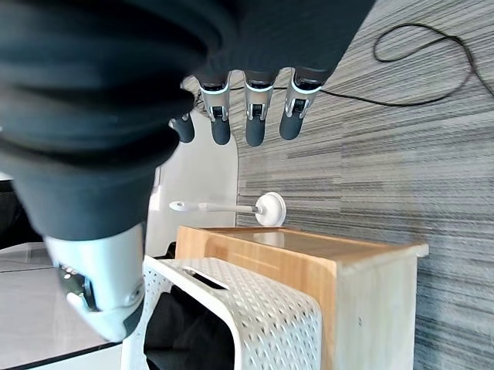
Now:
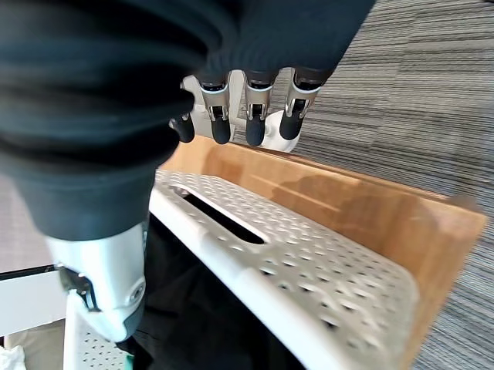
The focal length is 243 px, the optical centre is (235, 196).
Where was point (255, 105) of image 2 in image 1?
on the gripper
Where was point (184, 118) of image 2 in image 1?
on the gripper
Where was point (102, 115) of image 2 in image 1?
on the gripper
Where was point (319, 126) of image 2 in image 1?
[301, 202]
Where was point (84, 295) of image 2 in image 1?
on the gripper
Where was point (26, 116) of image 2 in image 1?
on the gripper
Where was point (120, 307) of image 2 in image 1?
on the gripper
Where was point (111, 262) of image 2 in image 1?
on the gripper
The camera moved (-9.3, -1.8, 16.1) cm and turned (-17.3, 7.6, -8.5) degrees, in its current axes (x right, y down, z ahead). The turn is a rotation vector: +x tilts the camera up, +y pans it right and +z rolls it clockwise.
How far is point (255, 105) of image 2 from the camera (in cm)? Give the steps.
In image 1: it moves with the camera, so can't triangulate
Estimated depth ≈ 15.4 cm
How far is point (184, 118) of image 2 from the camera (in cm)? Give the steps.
In image 1: it moves with the camera, so can't triangulate
Estimated depth ≈ 14.5 cm
